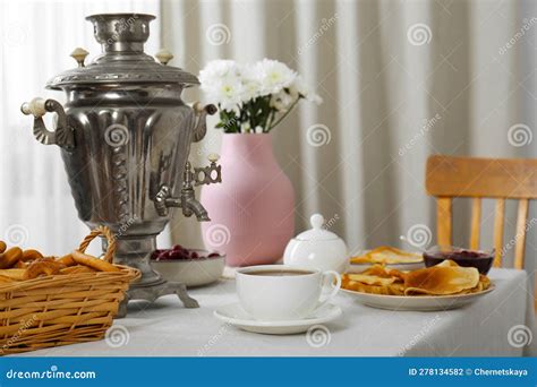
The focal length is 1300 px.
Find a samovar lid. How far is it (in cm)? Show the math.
Pixel: (121, 57)
Edge pixels: (47, 83), (194, 75)
Span in the image = sqrt((194 - 47)**2 + (83 - 75)**2) = 147 px
True span ~ 20.5 cm
Distance = focal length * true span / span in the image = 1300 * 20.5 / 147 = 181.3 cm
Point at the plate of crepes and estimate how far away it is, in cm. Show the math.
Pixel: (417, 286)
Edge pixels: (341, 287), (493, 286)
Span in the image = sqrt((493 - 341)**2 + (287 - 286)**2) = 152 px
True span ~ 20.8 cm
Distance = focal length * true span / span in the image = 1300 * 20.8 / 152 = 177.9 cm
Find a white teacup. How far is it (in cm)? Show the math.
Pixel: (284, 291)
Edge pixels: (237, 292), (339, 289)
Span in the image = sqrt((339 - 237)**2 + (292 - 289)**2) = 102 px
True span ~ 12.8 cm
Distance = focal length * true span / span in the image = 1300 * 12.8 / 102 = 163.1 cm
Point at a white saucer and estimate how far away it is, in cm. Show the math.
Pixel: (275, 326)
Edge pixels: (214, 315), (339, 316)
Span in the image = sqrt((339 - 214)**2 + (316 - 315)**2) = 125 px
True span ~ 15.7 cm
Distance = focal length * true span / span in the image = 1300 * 15.7 / 125 = 163.3 cm
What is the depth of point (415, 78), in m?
2.797
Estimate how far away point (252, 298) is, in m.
1.638
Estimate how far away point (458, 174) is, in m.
2.469
